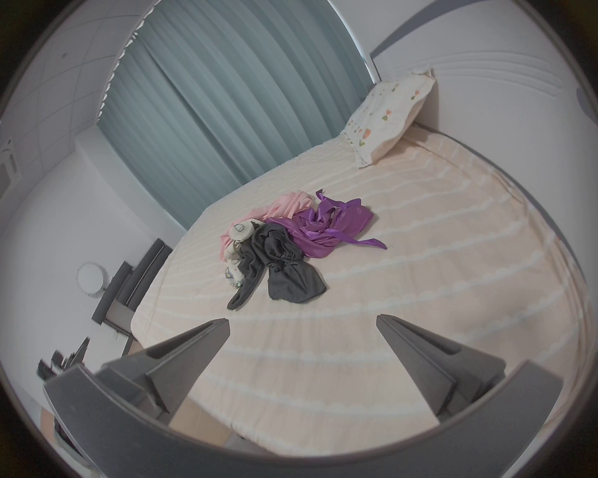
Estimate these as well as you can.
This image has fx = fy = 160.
Compared with pixel column 307, row 136, is pixel column 212, row 235 farther from the camera?
a: Yes b: No
Answer:
b
What's the camera's distance to pixel column 248, row 269?
a: 0.44 metres b: 0.96 metres
Answer:
a
What's the distance from my viewpoint to pixel column 201, row 200?
a: 2.11 metres b: 4.09 metres
Answer:
a
Tell me if pixel column 202, row 199 is nearer to the camera than 1 metre.
a: Yes b: No
Answer:
b
distance pixel column 248, row 269 and pixel column 202, row 199
a: 4.47 metres b: 2.18 metres
Answer:
b
Is pixel column 301, row 121 nearer the camera than pixel column 356, row 354, or is it the reverse?
a: pixel column 301, row 121 b: pixel column 356, row 354
Answer:
b
